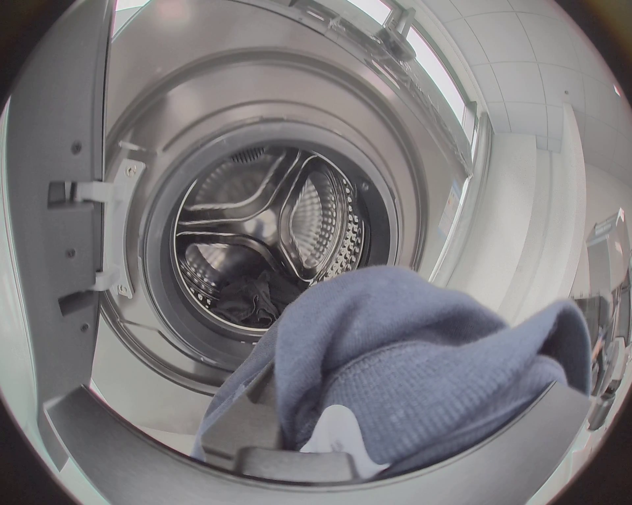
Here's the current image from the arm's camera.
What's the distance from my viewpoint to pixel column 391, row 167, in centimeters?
Roughly 20.0 cm.
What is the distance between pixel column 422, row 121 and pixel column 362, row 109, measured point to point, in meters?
About 0.107 m, straight-line.
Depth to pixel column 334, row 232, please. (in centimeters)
Somewhere near 54.1 cm.
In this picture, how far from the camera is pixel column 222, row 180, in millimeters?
The depth is 378 mm.
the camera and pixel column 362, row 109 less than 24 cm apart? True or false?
True
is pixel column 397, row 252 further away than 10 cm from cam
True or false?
True
